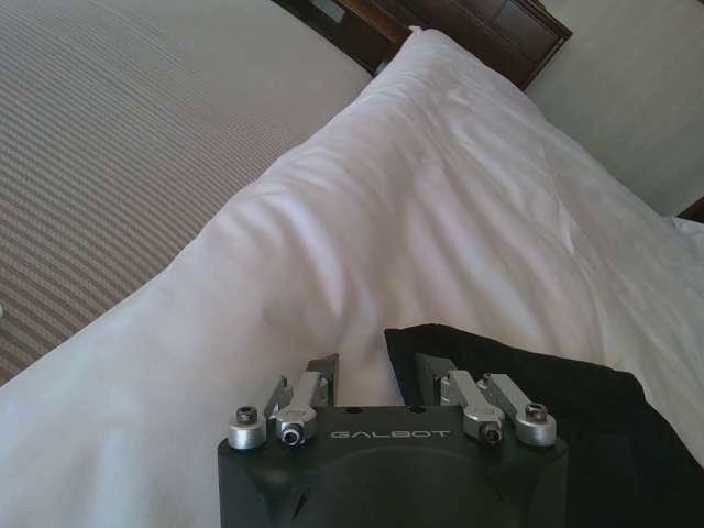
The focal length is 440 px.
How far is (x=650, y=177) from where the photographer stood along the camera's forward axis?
3.099 metres

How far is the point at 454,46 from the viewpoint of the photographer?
3.885 ft

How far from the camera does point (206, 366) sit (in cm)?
17.2

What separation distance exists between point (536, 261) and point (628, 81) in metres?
3.146

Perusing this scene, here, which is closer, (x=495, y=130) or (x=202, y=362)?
(x=202, y=362)

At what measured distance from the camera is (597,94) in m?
2.909

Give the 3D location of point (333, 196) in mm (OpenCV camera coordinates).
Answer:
(-15, -54, 322)

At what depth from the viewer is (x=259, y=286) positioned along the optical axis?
0.221 metres

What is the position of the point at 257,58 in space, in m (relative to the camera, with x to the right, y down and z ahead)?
(-0.195, -0.425, 0.870)

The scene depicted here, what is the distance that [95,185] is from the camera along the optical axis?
42.5cm

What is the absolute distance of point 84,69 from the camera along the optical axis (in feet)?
1.773

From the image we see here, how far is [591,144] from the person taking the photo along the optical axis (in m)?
3.071

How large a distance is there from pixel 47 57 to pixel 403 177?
1.510 ft

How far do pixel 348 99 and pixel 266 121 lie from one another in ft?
1.158

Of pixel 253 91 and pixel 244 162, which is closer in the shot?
pixel 244 162

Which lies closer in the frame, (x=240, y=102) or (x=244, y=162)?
(x=244, y=162)

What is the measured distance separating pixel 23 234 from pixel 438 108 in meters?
0.581

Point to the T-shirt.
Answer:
[550,408]
